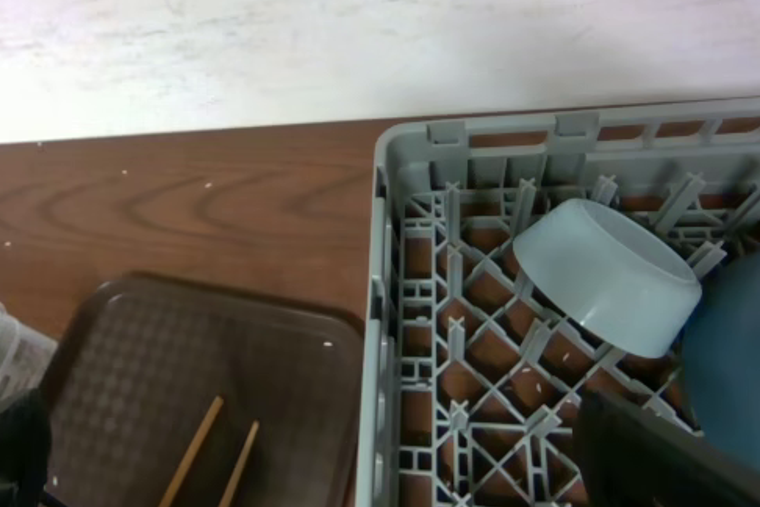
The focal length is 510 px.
> How far must the fingertips go to be at the large blue round dish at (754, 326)? A rough figure will do.
~32 centimetres
